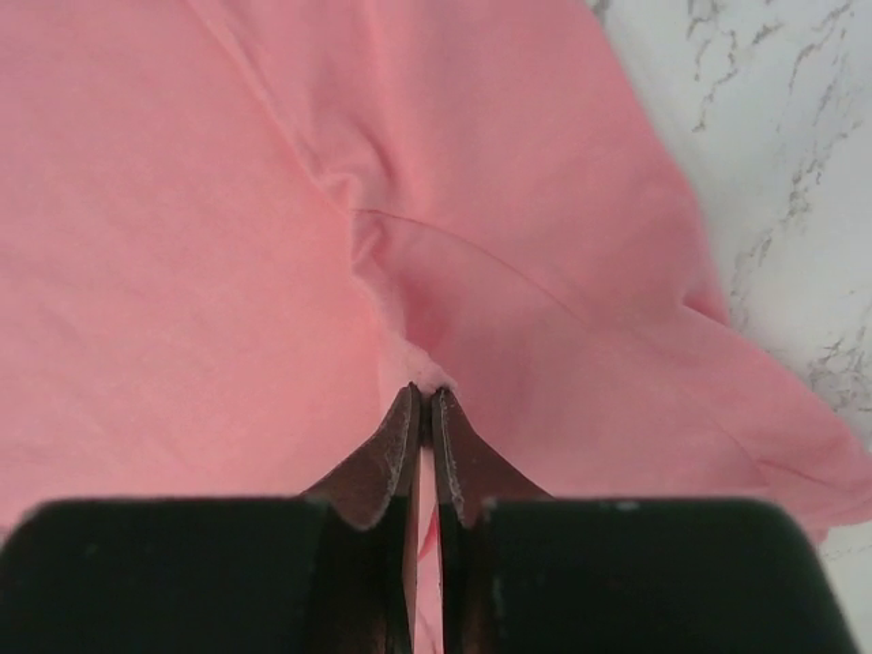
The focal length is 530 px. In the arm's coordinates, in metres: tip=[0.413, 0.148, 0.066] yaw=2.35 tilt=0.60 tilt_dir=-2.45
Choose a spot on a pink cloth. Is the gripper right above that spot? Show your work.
Pink cloth: at (205, 150)
Where the gripper would land: (419, 352)
Error right in the image ~ -0.070 m
Error up in the image ~ 0.070 m
Image right, in the arm's axes = (cos(yaw), sin(yaw)) = (cos(2.35), sin(2.35)) = (-0.703, 0.711)
Image up, in the arm's axes = (-sin(yaw), cos(yaw)) = (-0.711, -0.703)
Move = error right * image right + error up * image up = -0.070 * (-0.703, 0.711) + 0.070 * (-0.711, -0.703) = (-0.001, -0.099) m
Target = tip + move = (0.413, 0.148) + (-0.001, -0.099) = (0.412, 0.049) m
Length of the move = sqrt((-0.001)**2 + (-0.099)**2) = 0.099 m
Lined up (within 0.02 m)? 0.099 >= 0.02, so no
